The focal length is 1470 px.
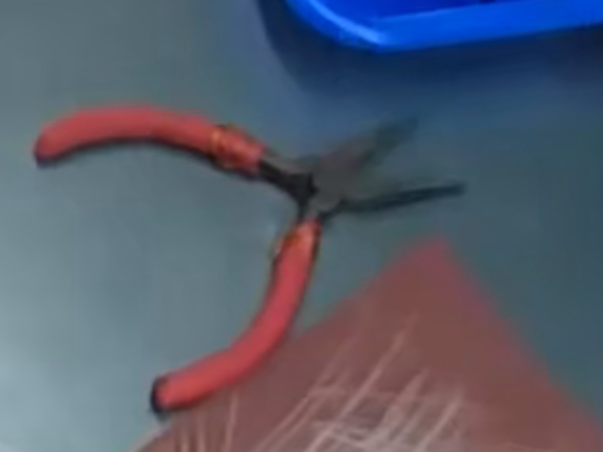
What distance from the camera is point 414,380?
424 mm

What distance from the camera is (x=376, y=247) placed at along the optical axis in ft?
1.460

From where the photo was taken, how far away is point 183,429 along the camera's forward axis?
40.0cm

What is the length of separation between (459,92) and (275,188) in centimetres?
7.0

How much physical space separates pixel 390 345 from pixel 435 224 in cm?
4.6

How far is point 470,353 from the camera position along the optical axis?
1.430ft

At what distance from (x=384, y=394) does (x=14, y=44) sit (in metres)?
0.156

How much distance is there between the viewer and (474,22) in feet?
1.516

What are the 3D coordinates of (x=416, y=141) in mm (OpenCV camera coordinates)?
(35, -26, 457)

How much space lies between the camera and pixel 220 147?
1.446 feet

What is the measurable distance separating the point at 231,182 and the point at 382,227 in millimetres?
48

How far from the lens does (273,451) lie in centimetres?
40.3

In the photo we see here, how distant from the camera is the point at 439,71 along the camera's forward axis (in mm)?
466

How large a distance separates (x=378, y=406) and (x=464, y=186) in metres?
0.080

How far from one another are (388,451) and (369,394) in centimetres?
1.7

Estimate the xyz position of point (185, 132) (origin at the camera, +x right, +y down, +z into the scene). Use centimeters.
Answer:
(-3.5, -2.8, 43.8)

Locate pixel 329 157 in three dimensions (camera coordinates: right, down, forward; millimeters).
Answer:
(8, -21, 446)

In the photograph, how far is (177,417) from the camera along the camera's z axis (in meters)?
0.401
